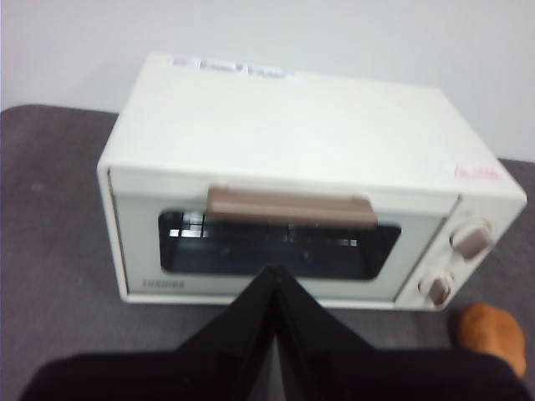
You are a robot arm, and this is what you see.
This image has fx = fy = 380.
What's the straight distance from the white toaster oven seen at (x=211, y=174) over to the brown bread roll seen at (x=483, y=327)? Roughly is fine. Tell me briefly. It's about 34 centimeters.
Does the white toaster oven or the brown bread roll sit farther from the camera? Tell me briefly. Looks like the brown bread roll.
